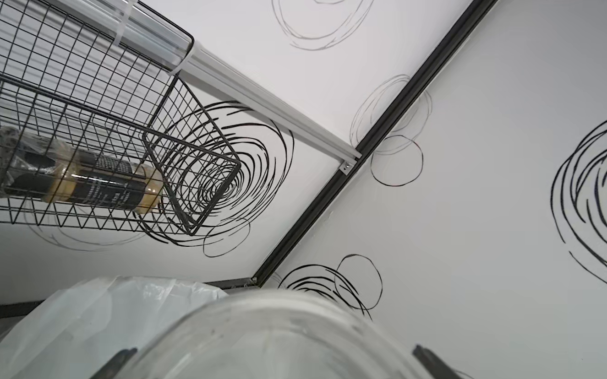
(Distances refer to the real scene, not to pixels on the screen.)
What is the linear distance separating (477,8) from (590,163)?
13.83 inches

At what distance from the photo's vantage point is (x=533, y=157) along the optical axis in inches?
24.24

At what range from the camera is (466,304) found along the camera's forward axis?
63.4cm

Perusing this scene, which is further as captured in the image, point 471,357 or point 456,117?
point 456,117

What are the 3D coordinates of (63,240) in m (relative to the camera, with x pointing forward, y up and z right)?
(0.412, -0.070, -0.352)

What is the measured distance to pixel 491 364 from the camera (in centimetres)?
60.2

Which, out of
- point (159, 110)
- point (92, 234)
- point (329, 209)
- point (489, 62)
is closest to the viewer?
point (159, 110)

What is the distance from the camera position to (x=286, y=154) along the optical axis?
61.8 centimetres

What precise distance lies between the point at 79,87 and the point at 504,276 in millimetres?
721

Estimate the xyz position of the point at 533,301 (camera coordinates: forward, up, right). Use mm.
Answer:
(586, -185, 398)

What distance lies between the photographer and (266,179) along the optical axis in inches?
24.74

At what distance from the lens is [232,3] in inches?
14.18

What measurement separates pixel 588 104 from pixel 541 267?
27.9 cm

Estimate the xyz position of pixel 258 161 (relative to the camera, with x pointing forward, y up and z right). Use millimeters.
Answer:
(578, 49, -90)

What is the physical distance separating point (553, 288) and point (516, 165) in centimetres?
21.0

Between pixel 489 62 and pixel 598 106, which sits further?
pixel 489 62

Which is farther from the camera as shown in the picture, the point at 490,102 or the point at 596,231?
the point at 490,102

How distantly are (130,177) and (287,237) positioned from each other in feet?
2.06

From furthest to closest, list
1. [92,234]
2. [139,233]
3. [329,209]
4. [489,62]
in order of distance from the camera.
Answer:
[329,209]
[489,62]
[139,233]
[92,234]

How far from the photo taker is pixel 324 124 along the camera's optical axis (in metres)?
0.63

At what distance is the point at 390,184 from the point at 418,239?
13.0 centimetres

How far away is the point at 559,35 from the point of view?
62.6 centimetres

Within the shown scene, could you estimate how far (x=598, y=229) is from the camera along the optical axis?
0.56m
